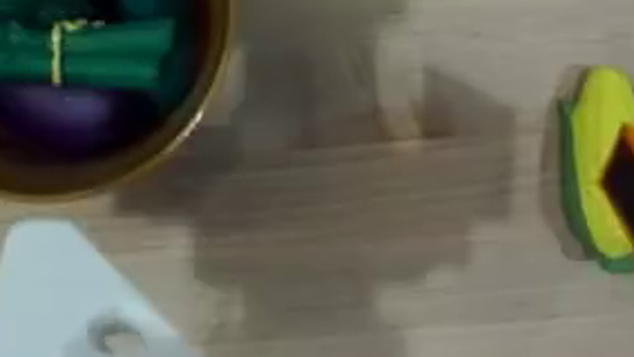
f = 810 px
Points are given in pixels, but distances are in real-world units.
**Give me the direct distance from the spot at (132, 233) to the spot at (289, 76). No need to be exact. Use a full sentence.**
From the spot at (132, 233) to the spot at (289, 76) it is 11 centimeters.

**Compute the depth of the spot at (179, 230) in camera coordinates. No need to be exact. Use a full sentence.**
The depth at the spot at (179, 230) is 38 centimeters.

**Quick one: depth of the spot at (289, 76)? No need to be exact. Use a full sentence.**
In this image, the depth of the spot at (289, 76) is roughly 39 centimeters.

**the depth at the spot at (257, 288)? No need to be exact. Use a full sentence.**
In camera coordinates, the spot at (257, 288) has a depth of 39 centimeters.

**Is the spot at (561, 105) less than 60 centimeters out from the lens? (Y/N)**
Y

**the depth at the spot at (132, 233)? No need to be exact. Use a full sentence.**
Judging by eye, the spot at (132, 233) is 38 centimeters from the camera.

